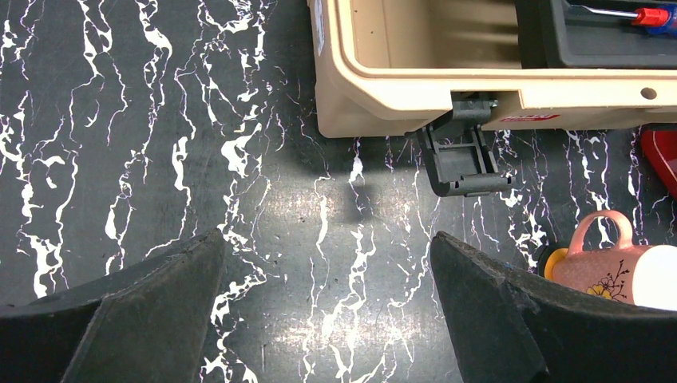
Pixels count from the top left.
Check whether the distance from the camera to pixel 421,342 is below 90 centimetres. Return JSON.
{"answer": true}
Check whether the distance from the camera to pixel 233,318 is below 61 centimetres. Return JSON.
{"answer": true}
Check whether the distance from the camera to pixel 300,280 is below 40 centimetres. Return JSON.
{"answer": true}
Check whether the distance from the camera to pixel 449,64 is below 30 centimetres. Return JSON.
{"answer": false}
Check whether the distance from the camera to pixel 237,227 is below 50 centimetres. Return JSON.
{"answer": true}
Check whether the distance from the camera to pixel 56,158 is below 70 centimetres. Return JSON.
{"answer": true}
